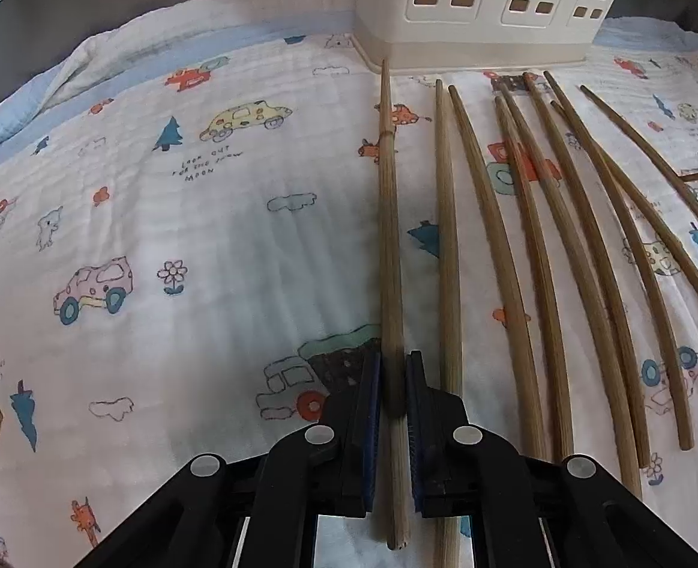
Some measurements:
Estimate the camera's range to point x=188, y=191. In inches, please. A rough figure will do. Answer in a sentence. Relative to the camera, point x=188, y=191 sits at a depth of 6 inches.
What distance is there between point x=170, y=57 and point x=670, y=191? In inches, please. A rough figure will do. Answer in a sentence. The 3D distance between point x=170, y=57 and point x=670, y=191 comes to 14 inches.
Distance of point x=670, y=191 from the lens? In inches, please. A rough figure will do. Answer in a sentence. The distance between the lens and point x=670, y=191 is 6 inches.
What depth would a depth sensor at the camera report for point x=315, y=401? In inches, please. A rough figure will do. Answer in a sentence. Relative to the camera, point x=315, y=401 sits at a depth of 5 inches.
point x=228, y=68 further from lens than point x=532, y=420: yes
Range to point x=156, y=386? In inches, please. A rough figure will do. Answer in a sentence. The range from the camera to point x=156, y=386 is 5 inches.
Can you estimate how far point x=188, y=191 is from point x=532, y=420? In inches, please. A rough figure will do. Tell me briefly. Straight-line distance, point x=532, y=420 to point x=188, y=191: 7 inches.
